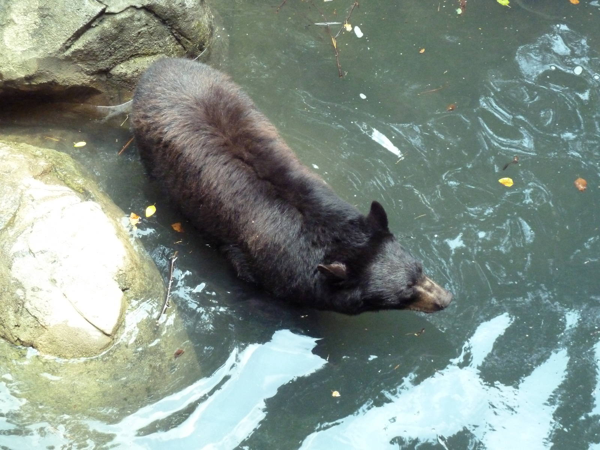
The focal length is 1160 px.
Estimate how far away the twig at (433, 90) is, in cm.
511.0
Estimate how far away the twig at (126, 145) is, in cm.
487.4
